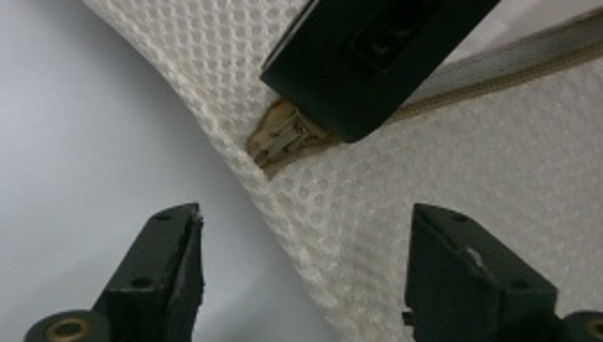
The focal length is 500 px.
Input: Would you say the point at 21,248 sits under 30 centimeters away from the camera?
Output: yes
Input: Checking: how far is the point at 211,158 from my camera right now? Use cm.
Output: about 17.3 centimeters
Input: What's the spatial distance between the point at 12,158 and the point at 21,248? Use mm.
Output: about 35 millimeters
